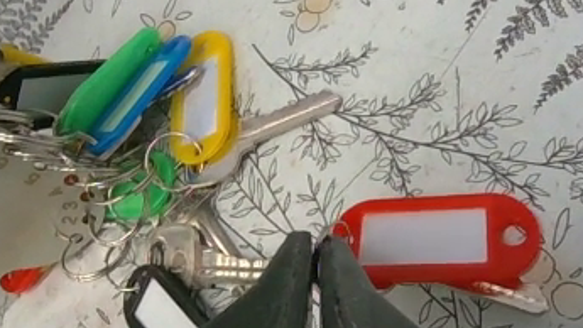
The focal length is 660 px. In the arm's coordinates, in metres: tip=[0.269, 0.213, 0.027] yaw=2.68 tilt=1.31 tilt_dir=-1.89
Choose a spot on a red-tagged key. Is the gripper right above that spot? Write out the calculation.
Red-tagged key: pixel (460, 239)
Spot straight below the gripper: (357, 274)
Error right in the image ~ 0.030 m
Error up in the image ~ 0.003 m
Image right, in the arm's axes = (cos(yaw), sin(yaw)) = (cos(2.68), sin(2.68)) = (-0.895, 0.445)
Image up, in the arm's axes = (-sin(yaw), cos(yaw)) = (-0.445, -0.895)
Move = error right * image right + error up * image up = 0.030 * (-0.895, 0.445) + 0.003 * (-0.445, -0.895) = (-0.028, 0.011) m
New position = tip + move = (0.269, 0.213) + (-0.028, 0.011) = (0.241, 0.224) m
Distance to move = sqrt((-0.028)**2 + 0.011**2) = 0.030 m
Lined up (within 0.02 m)? 0.030 >= 0.02, so no
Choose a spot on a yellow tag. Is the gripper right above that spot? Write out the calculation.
Yellow tag: pixel (201, 110)
Spot straight below the gripper: (357, 274)
Error right in the image ~ -0.049 m
Error up in the image ~ 0.056 m
Image right, in the arm's axes = (cos(yaw), sin(yaw)) = (cos(2.68), sin(2.68)) = (-0.895, 0.445)
Image up, in the arm's axes = (-sin(yaw), cos(yaw)) = (-0.445, -0.895)
Move = error right * image right + error up * image up = -0.049 * (-0.895, 0.445) + 0.056 * (-0.445, -0.895) = (0.019, -0.072) m
New position = tip + move = (0.269, 0.213) + (0.019, -0.072) = (0.288, 0.141) m
Distance to move = sqrt(0.019**2 + (-0.072)**2) = 0.074 m
Lined up (within 0.02 m)? 0.074 >= 0.02, so no
